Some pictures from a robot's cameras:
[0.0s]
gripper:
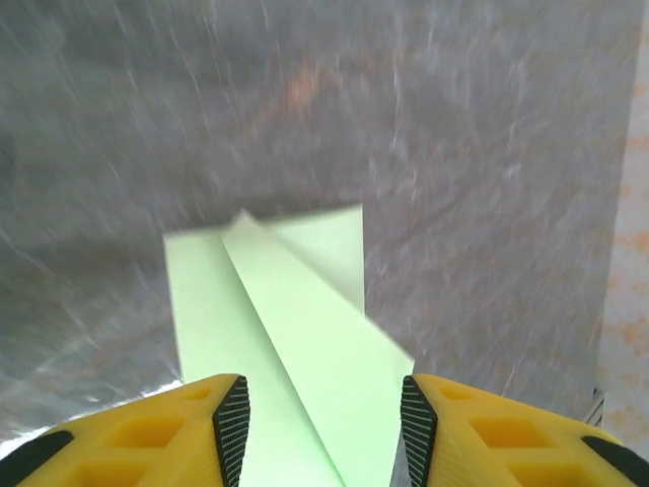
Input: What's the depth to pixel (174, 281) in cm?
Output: 13.1
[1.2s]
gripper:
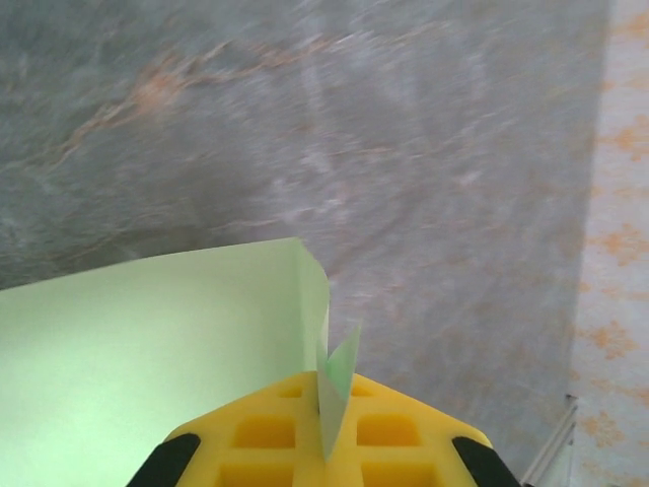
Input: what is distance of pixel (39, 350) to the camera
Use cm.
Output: 10.4
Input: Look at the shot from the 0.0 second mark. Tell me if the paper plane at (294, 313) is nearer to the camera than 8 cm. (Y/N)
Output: N.
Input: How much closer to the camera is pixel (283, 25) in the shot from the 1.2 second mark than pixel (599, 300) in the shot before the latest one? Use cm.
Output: 39.3
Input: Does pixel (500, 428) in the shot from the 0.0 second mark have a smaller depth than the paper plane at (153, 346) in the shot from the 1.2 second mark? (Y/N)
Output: Y.
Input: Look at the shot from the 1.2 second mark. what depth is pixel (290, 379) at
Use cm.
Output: 8.4
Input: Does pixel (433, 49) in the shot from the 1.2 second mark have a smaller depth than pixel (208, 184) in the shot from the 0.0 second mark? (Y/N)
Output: N.
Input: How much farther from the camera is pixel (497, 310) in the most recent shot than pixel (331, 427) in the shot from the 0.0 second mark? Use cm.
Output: 13.3
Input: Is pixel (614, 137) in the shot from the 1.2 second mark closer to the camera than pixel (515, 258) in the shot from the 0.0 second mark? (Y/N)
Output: N.
